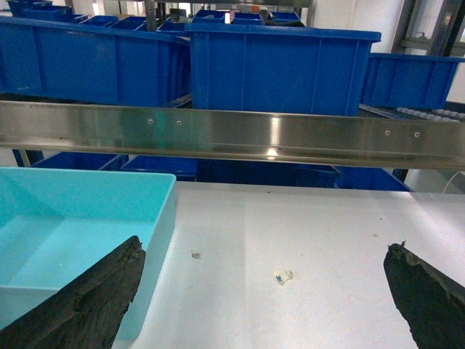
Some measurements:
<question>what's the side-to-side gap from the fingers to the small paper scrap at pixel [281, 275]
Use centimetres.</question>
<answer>right by 5.3 centimetres</answer>
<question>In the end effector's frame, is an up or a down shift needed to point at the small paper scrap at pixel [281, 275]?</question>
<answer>down</answer>
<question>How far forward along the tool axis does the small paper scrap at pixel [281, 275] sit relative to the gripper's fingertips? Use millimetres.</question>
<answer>approx. 234 millimetres</answer>
